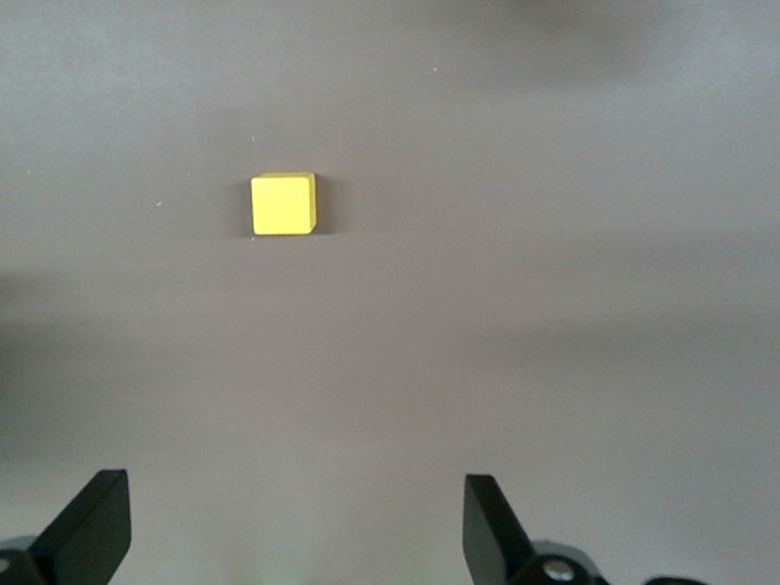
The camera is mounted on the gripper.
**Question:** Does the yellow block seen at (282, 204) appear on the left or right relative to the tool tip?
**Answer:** The yellow block seen at (282, 204) lies to the gripper's left.

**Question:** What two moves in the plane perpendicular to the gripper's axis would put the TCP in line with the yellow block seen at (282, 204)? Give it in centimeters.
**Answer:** To center the yellow block seen at (282, 204) on the tool axis, the gripper moves 3.5cm left and 8.7cm up.

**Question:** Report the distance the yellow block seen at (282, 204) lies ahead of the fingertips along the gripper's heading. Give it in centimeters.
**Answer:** Moving straight along its axis, the tool tip reaches the level of the yellow block seen at (282, 204) after 33.9cm.

